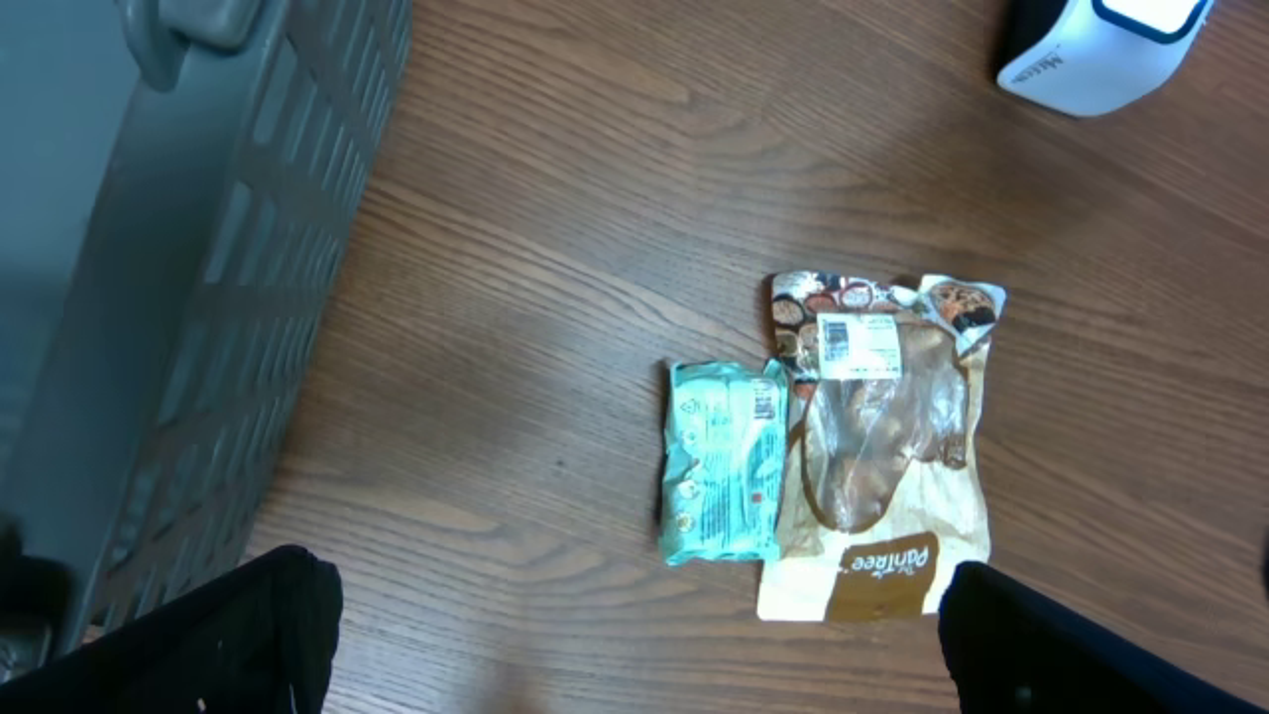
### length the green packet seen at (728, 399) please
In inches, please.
4.5 in

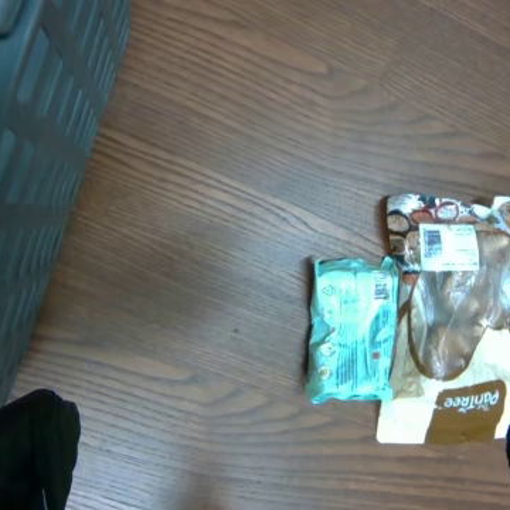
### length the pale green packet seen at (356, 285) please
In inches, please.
4.5 in

